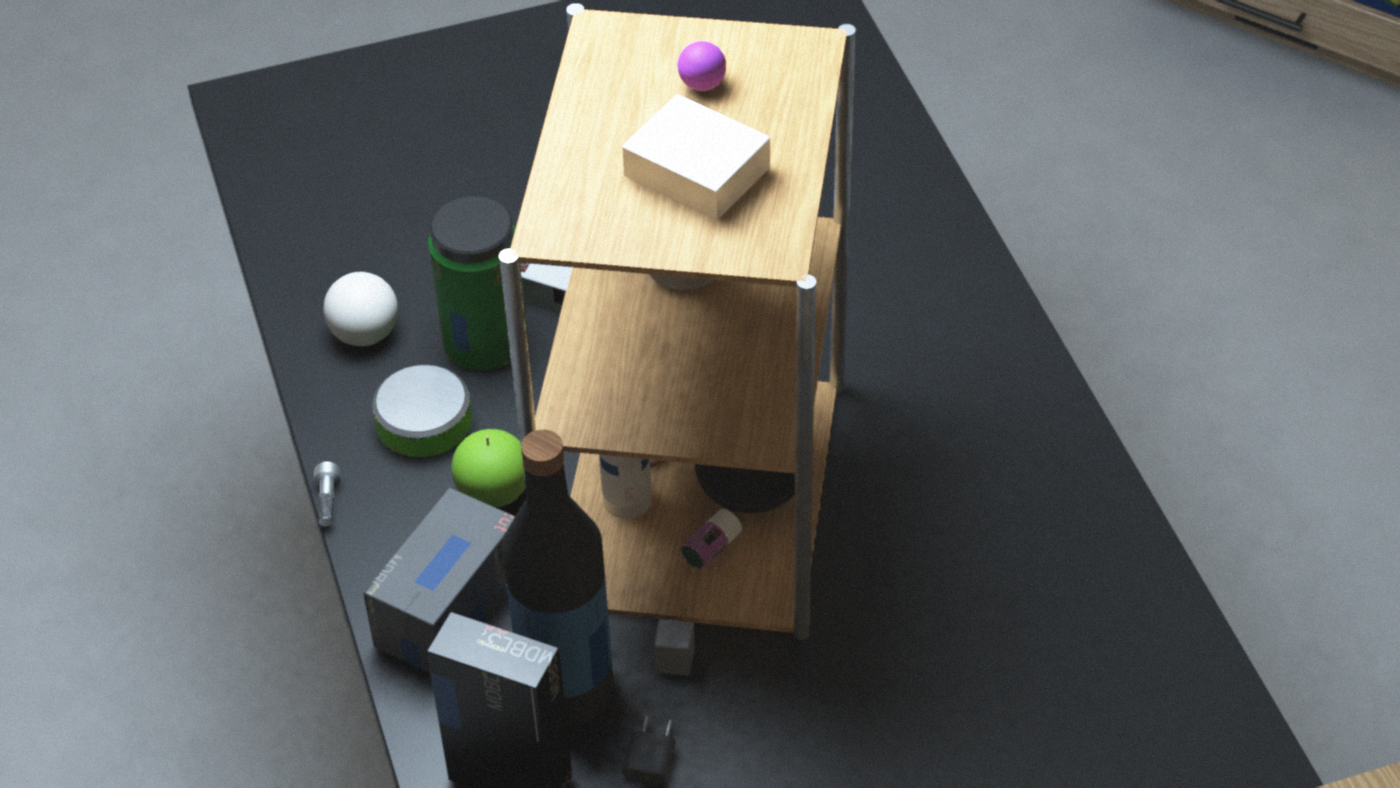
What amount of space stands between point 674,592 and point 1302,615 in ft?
3.96

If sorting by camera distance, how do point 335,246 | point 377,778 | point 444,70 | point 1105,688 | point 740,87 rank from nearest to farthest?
point 740,87, point 1105,688, point 335,246, point 444,70, point 377,778

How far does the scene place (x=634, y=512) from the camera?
7.126 ft

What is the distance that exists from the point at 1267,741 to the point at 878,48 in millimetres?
885

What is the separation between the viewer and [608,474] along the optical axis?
7.020 feet

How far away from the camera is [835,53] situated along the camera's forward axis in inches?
76.91

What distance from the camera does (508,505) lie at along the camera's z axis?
2.20 meters

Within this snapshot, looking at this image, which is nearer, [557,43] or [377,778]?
[557,43]

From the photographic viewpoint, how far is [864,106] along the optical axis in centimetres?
252.8

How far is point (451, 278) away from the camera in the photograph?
221.3 centimetres

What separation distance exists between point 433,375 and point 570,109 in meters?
0.41

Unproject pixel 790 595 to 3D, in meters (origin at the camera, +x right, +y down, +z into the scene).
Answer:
(0.075, 0.167, 2.118)

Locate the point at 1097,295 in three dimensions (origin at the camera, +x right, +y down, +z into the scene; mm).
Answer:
(534, -132, 3431)

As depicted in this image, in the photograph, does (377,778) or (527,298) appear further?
(377,778)

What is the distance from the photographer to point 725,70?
1.91 metres

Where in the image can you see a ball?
[701,65]

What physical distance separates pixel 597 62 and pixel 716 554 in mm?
438

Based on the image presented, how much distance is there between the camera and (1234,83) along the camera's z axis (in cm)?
370.9
